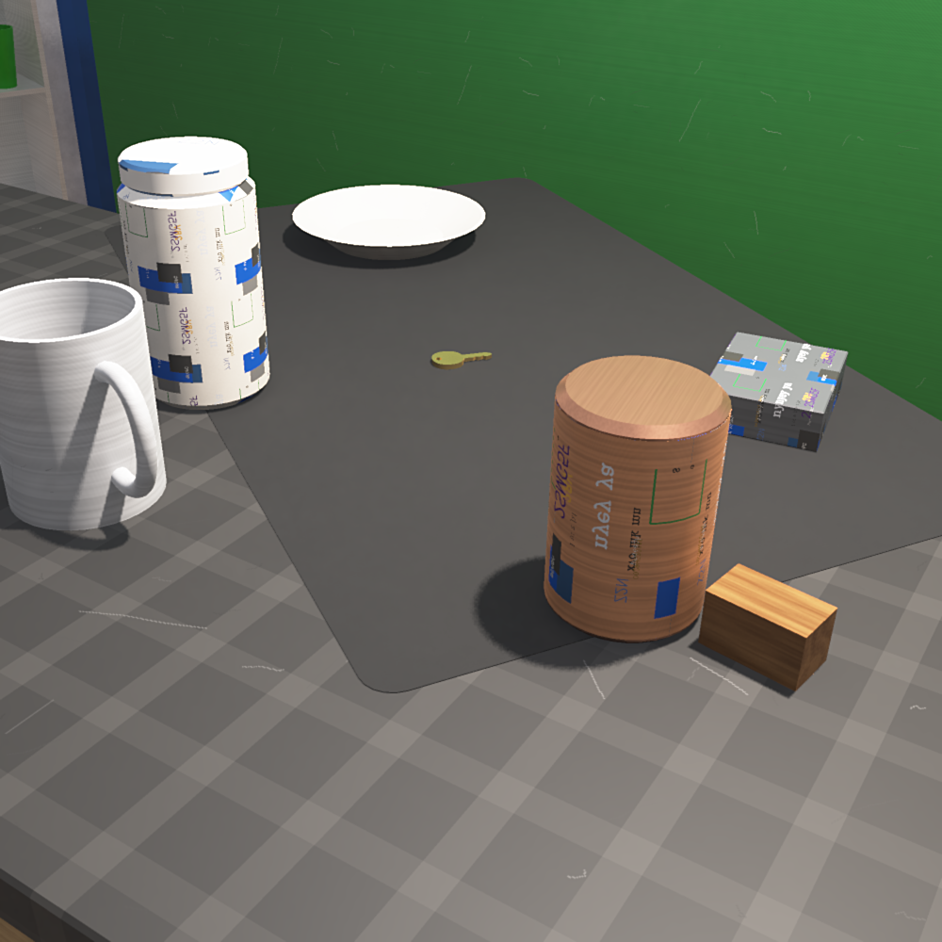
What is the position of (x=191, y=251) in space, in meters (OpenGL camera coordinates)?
(-0.156, 0.122, -0.651)

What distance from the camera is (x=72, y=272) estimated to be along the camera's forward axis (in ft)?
2.96

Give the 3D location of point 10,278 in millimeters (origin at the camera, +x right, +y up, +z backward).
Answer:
(-350, 147, -889)

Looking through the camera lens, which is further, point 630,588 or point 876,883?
point 630,588

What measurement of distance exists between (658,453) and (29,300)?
0.34 metres

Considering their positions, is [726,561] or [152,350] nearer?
[726,561]

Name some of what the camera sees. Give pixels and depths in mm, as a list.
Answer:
- jar [196,268]: 656 mm
- can [633,495]: 477 mm

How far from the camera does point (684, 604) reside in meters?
0.51

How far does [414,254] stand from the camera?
0.93 metres

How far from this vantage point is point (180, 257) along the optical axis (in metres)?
0.65

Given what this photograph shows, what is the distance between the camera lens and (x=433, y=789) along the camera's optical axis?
1.455 ft

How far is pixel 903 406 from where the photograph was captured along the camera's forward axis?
0.72 m

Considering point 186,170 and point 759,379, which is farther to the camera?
point 759,379

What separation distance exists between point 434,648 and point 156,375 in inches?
11.16

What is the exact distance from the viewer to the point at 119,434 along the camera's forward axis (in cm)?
57.9

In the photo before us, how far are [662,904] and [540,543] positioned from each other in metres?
0.22

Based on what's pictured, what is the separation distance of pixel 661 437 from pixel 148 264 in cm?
33.9

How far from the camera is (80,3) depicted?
321.1 centimetres
